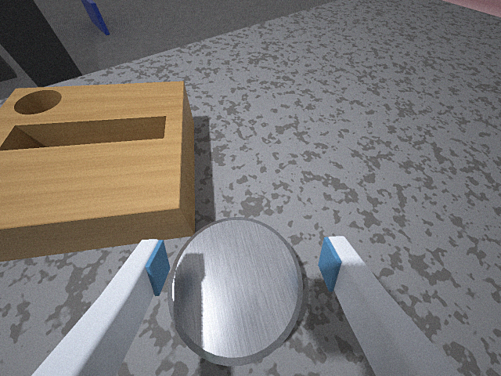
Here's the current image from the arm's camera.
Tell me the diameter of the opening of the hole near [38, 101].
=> Approximately 3.6 cm
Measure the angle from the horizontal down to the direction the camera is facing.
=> Approximately 57 degrees
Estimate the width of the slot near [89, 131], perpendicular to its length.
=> Approximately 2.8 cm
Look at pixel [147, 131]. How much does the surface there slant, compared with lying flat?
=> Approximately 90 degrees
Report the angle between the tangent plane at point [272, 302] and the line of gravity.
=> Approximately 90 degrees
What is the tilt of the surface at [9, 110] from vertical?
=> Approximately 89 degrees
